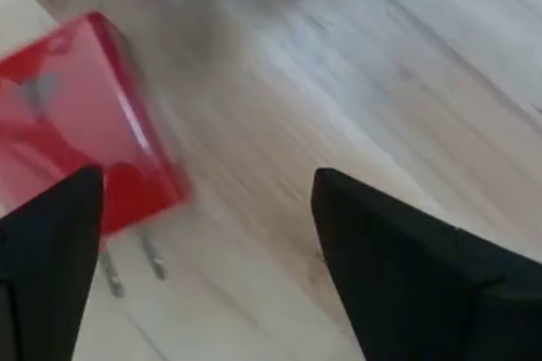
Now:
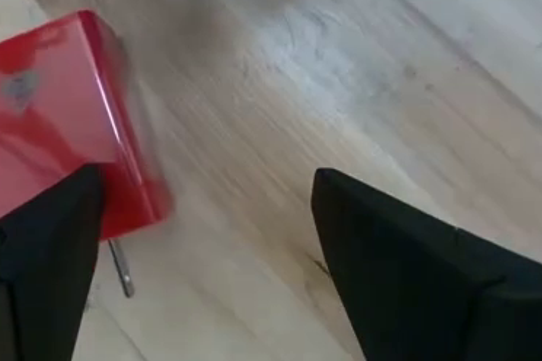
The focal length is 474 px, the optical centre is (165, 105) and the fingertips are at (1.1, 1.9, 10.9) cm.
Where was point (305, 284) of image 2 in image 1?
[310, 279]
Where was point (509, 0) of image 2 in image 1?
[499, 5]
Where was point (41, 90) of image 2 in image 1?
[59, 99]
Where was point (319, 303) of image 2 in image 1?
[323, 298]
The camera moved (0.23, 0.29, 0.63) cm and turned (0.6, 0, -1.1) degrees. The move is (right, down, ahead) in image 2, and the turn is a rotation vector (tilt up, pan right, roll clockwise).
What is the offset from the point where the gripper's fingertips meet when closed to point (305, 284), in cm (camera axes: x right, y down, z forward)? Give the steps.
Match in image 1: (310, 279)
Lens distortion: small
With the camera's turn undone = (310, 279) rotated by (-0.6, 0, 1.1) degrees = (307, 287)
Disparity in y = 287 − 284 = 3 px, too small to triangulate
Depth ≈ 12.2 cm
Right of the camera = (x − centre x) × depth / focal length = (305 − 165) × 12.2 / 474 = 3.6 cm
Down from the camera = (y − centre y) × depth / focal length = (284 − 105) × 12.2 / 474 = 4.6 cm
From the fingertips = (right, down, depth) − fingertips = (3.6, 4.6, 12.2) − (1.1, 1.9, 10.9) = (2.5, 2.7, 1.3) cm
Would the fingertips close on that exact spot? no
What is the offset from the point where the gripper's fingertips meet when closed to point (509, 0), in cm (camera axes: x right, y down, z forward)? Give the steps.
Match in image 1: (499, 5)
Lens distortion: small
With the camera's turn undone = (499, 5) rotated by (-0.6, 0, 1.1) degrees = (500, 17)
Disparity in y = 17 − 0 = 17 px
Pixels from centre = 17 − 105 = -88 px
Depth = (focal length × move down − pixels from centre × move ahead) / disparity = (474 × 0.29 − (-88) × 0.63) / 17 = (137.46 − (-55.44)) / 17 = 192.9 / 17 = 11.3 cm
Right of the camera = (x − centre x) × depth / focal length = (509 − 165) × 11.3 / 474 = 8.2 cm
Down from the camera = (y − centre y) × depth / focal length = (0 − 105) × 11.3 / 474 = -2.5 cm
From the fingertips = (right, down, depth) − fingertips = (8.2, -2.5, 11.3) − (1.1, 1.9, 10.9) = (7.1, -4.4, 0.4) cm
Would the fingertips close on that exact spot? no
